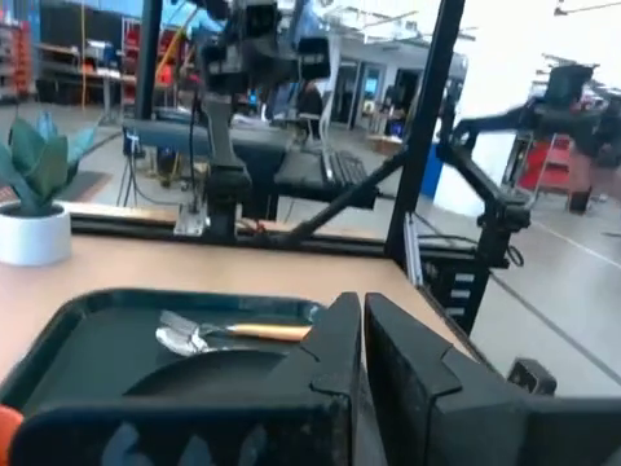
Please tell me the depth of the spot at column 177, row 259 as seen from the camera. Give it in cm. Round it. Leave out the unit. 72
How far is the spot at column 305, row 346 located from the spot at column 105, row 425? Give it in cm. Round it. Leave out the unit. 4
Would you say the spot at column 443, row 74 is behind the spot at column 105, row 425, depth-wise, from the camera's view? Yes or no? yes
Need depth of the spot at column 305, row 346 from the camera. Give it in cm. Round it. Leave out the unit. 7
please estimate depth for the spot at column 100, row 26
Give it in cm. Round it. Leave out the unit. 438
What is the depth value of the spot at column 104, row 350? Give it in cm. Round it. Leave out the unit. 48
